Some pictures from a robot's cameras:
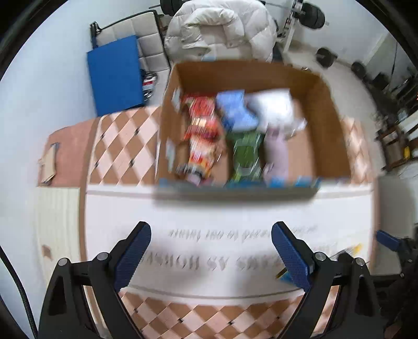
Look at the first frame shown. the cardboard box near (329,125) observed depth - 10.4 inches
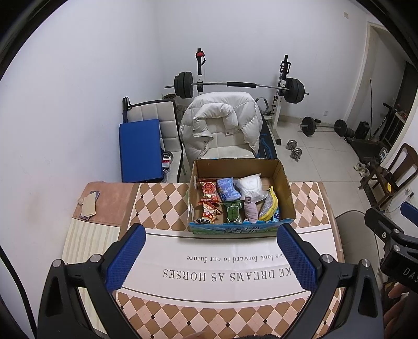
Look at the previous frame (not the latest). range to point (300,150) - 13.1 inches
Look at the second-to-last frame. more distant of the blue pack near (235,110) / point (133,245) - the blue pack near (235,110)
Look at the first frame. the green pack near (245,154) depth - 11.3 inches
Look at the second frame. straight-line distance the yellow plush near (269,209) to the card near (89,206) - 31.2 inches
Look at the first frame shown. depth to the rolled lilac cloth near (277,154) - 11.2 inches
